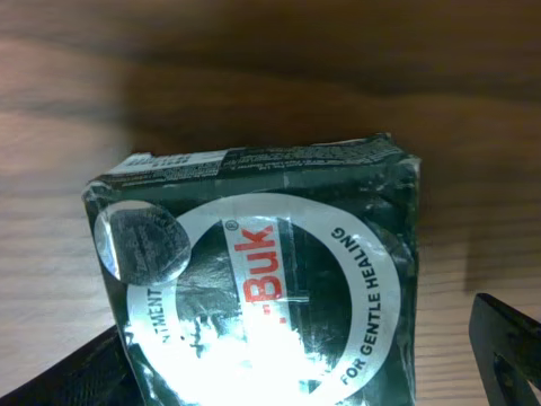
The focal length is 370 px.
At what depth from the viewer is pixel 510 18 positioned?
0.241 feet

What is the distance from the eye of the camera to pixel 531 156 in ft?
0.275

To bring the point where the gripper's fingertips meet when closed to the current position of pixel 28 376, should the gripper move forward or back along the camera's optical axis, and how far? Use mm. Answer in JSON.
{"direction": "forward", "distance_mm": 19}

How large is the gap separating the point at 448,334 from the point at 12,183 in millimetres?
122

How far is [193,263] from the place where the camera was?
0.066 metres

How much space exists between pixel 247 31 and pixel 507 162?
69mm

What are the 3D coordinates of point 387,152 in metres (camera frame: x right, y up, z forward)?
(0.022, 0.010, 0.068)

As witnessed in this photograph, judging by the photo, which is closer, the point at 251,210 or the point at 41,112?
the point at 251,210

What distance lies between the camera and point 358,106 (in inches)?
3.21

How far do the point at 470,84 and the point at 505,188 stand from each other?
1.13 inches

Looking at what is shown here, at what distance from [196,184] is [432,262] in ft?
0.221

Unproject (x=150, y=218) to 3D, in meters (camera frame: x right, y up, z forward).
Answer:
(-0.020, -0.003, 0.065)

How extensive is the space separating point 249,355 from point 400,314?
0.030 metres

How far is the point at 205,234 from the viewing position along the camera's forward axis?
0.212 ft

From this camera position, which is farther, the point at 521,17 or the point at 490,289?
the point at 490,289

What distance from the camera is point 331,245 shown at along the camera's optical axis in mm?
64

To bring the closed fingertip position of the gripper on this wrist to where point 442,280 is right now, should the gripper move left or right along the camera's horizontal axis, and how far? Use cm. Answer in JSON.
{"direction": "right", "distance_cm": 3.9}

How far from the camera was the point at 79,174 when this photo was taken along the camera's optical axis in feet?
0.296

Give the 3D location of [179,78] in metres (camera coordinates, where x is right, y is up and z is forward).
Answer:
(-0.020, 0.027, 0.081)

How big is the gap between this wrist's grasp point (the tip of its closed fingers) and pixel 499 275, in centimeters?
5.7

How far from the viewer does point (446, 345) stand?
0.345 ft

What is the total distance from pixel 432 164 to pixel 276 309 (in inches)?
2.01

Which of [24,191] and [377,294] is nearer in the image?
[377,294]

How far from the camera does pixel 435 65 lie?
78mm

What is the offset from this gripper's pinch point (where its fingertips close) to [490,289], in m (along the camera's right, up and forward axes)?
(0.054, 0.010, 0.003)
